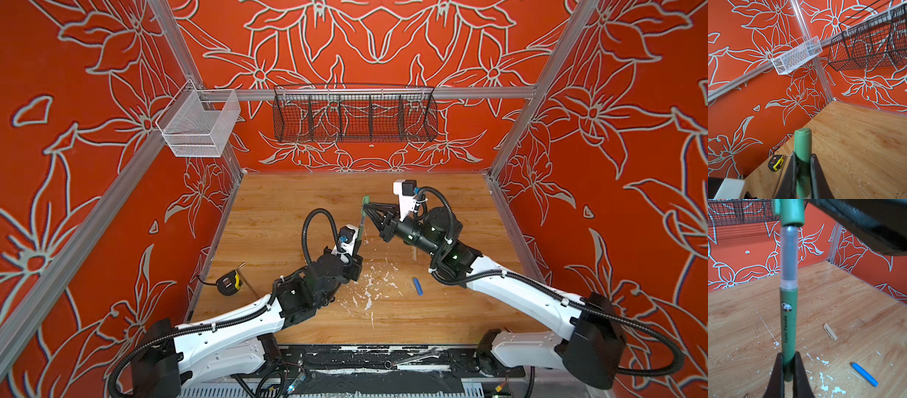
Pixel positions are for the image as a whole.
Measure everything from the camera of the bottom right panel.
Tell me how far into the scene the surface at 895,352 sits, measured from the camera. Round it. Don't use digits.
thirty-nine centimetres

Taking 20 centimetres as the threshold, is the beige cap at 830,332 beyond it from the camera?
yes

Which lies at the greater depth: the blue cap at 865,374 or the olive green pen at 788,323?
the blue cap

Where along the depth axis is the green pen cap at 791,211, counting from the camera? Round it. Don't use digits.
five centimetres

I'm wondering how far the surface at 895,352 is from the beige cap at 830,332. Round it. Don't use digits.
eighteen centimetres

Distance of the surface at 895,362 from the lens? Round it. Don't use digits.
thirty-six centimetres

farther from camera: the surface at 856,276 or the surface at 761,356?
the surface at 856,276

